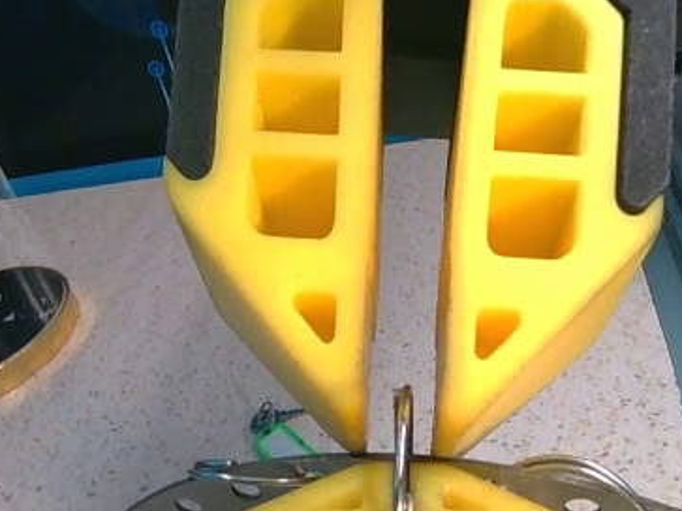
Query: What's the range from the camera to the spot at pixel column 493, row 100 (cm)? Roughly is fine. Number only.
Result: 9
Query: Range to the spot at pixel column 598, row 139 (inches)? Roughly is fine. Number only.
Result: 3
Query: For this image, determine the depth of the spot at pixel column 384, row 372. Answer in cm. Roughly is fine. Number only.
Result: 44
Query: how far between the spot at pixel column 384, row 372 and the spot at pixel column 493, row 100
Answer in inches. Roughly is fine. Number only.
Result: 14
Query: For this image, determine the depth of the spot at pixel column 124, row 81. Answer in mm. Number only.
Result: 786
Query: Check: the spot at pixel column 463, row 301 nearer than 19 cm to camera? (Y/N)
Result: Y
